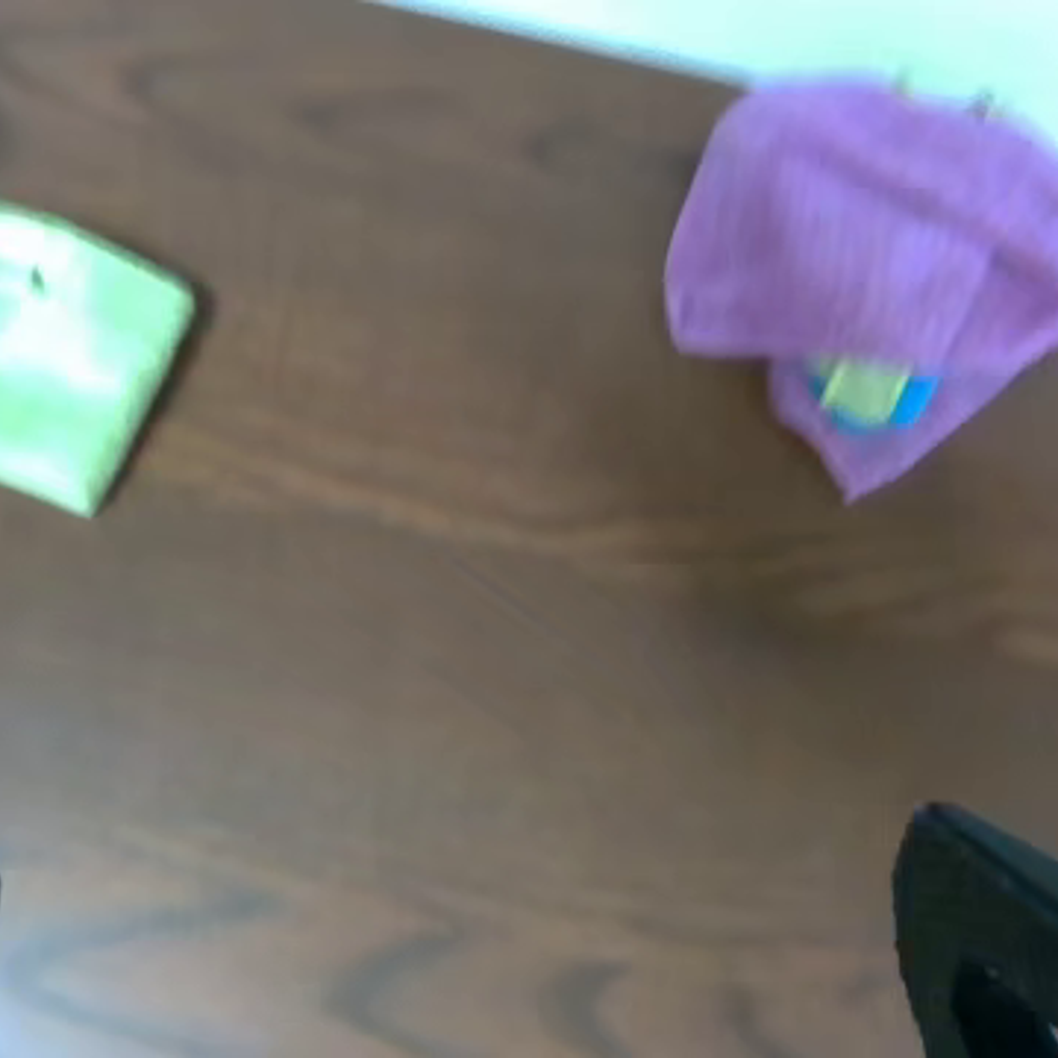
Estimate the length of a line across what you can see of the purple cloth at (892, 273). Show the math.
Physical size: about 21.2 cm
Endpoints: (720, 119), (1010, 378)
Size in pixels = sqrt((1010 - 720)^2 + (378 - 119)^2) = 389 px
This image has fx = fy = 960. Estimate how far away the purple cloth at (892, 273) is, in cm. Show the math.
Distance from the camera = focal length * physical size / size in pixels = 960 * 21.2 / 389 = 52.3 cm
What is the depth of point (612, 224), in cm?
55.8
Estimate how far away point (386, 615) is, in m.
0.462
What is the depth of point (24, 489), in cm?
46.3
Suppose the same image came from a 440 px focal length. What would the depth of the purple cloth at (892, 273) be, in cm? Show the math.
Distance from the camera = focal length * physical size / size in pixels = 440 * 21.2 / 389 = 24.0 cm
